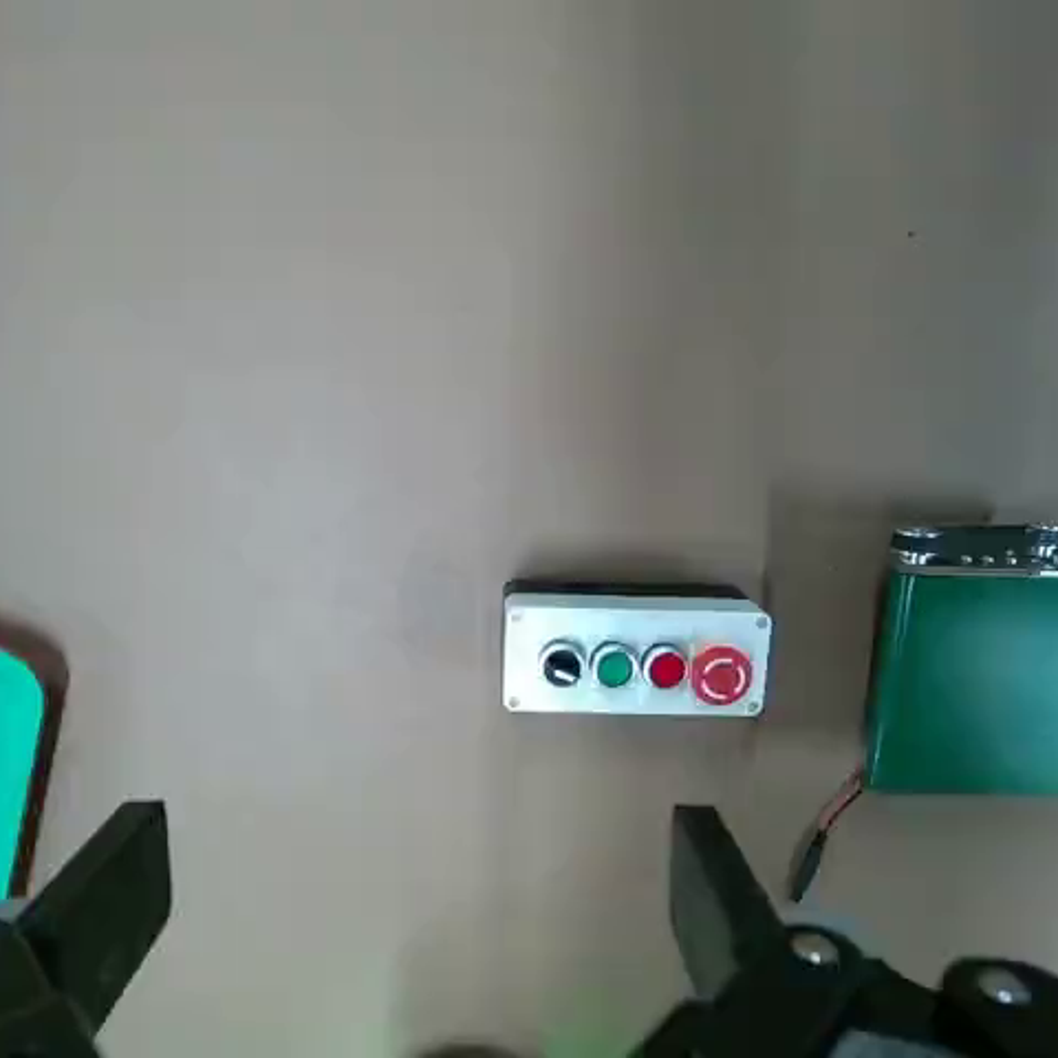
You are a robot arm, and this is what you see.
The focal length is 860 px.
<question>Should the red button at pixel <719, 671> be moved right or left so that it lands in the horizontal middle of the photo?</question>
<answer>Left</answer>
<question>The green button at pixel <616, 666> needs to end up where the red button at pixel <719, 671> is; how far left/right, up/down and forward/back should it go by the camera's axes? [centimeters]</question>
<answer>6.4 centimeters right, then 0.2 centimeters down, then 0.7 centimeters back</answer>
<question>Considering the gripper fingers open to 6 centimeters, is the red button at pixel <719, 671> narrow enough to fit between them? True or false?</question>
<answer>True</answer>
